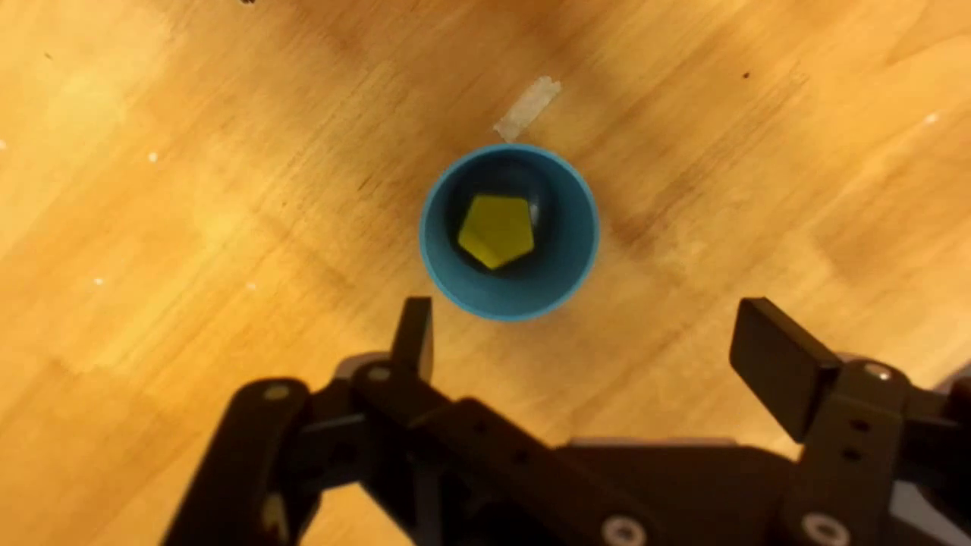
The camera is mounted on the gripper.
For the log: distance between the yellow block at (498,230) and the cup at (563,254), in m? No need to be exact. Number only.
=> 0.04
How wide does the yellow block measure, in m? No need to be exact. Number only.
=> 0.04
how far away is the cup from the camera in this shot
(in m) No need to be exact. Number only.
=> 0.27
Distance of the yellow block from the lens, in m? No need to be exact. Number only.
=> 0.30
